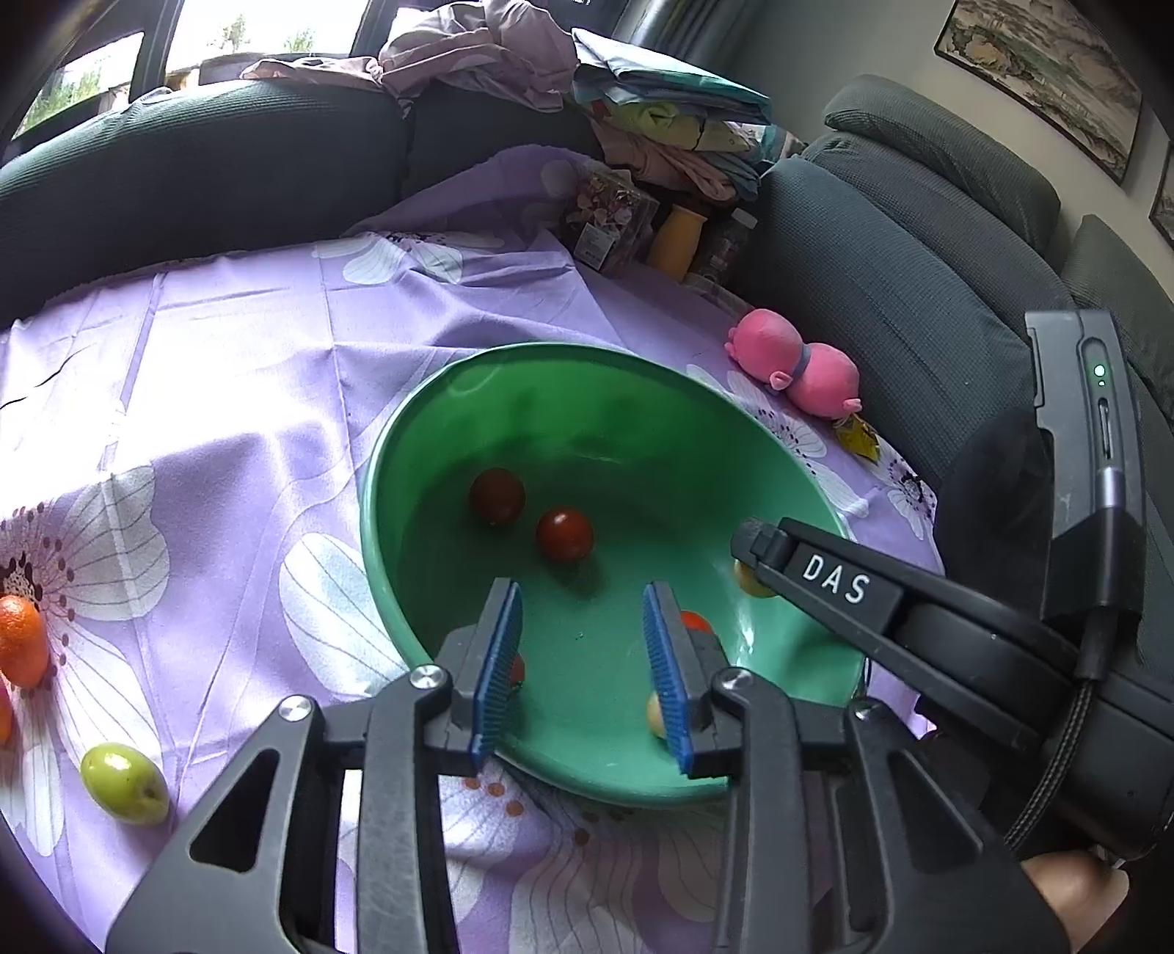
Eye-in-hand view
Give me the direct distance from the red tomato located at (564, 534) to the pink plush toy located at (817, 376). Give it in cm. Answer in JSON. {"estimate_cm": 40.0}
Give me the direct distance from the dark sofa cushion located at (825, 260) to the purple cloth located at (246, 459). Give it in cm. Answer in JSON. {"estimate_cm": 73.6}
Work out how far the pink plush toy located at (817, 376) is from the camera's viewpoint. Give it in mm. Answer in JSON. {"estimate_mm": 461}
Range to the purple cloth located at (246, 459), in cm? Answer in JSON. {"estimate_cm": 16.5}
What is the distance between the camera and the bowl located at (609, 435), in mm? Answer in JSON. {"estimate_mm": 254}
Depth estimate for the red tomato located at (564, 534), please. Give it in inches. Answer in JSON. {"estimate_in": 8.2}
